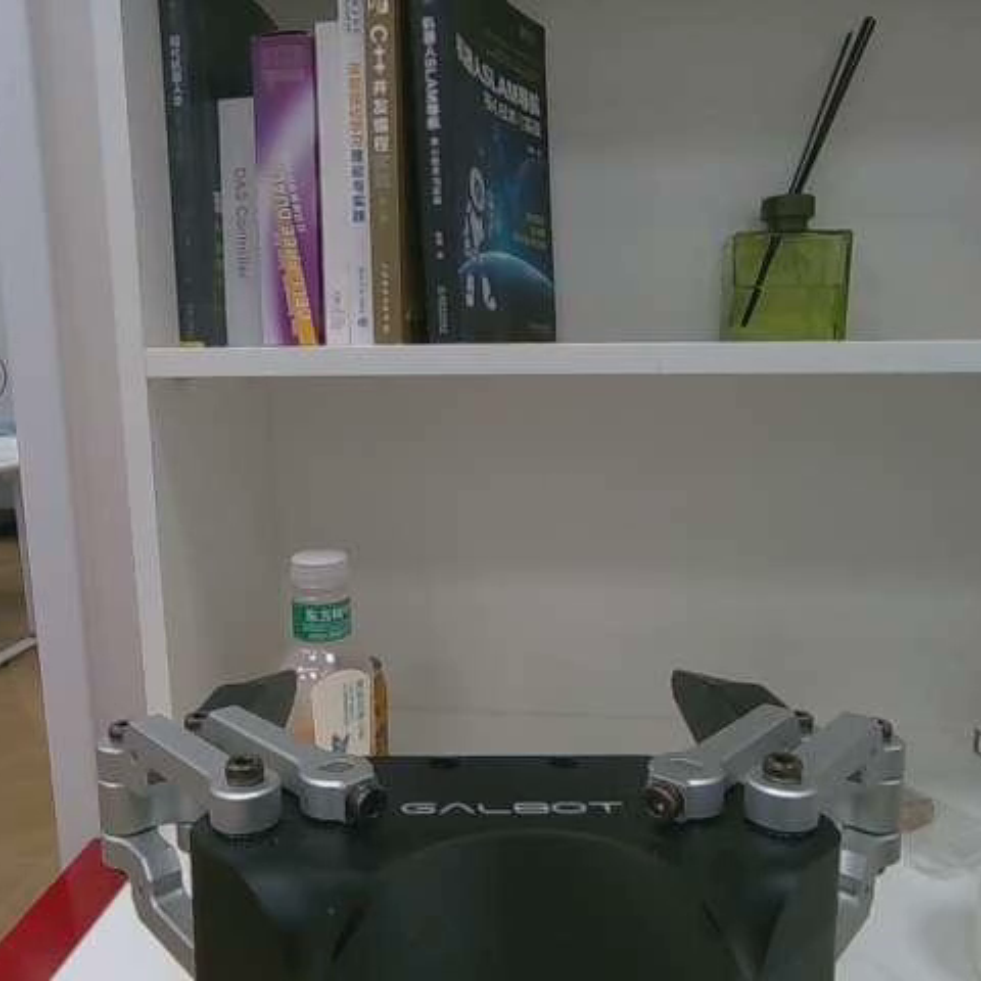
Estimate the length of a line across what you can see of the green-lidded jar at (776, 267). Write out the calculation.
Physical span ≈ 9.1 cm
Edge pixels: (731, 264), (849, 273)
Apparent span = √((849 − 731)² + (273 − 264)²) = 118 px
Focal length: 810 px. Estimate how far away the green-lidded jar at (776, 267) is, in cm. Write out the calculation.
Depth = focal length × physical span ÷ apparent span = 810 × 9.1 ÷ 118 = 62.5 cm
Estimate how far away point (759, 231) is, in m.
0.637
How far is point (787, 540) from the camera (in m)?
0.715
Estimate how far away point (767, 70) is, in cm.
64.8
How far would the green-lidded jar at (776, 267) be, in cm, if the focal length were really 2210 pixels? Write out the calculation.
Depth = focal length × physical span ÷ apparent span = 2210 × 9.1 ÷ 118 = 170.4 cm
